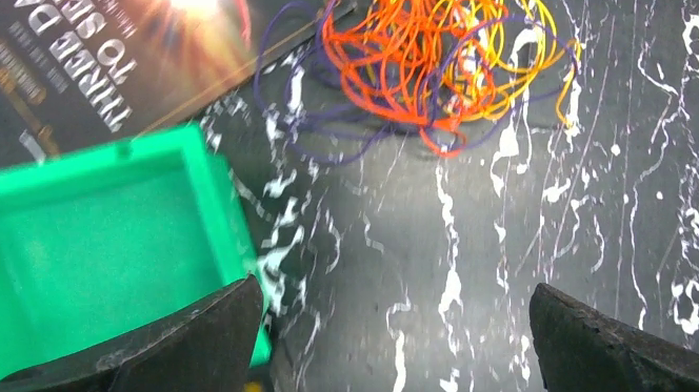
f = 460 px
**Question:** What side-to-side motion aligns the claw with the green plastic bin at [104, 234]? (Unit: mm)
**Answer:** left by 184 mm

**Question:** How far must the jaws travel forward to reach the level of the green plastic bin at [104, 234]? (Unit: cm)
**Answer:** about 9.7 cm

